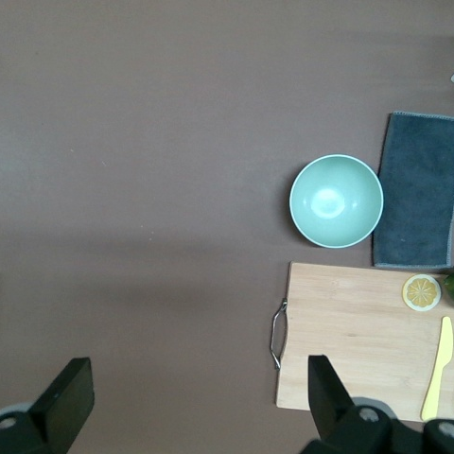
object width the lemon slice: 57 millimeters
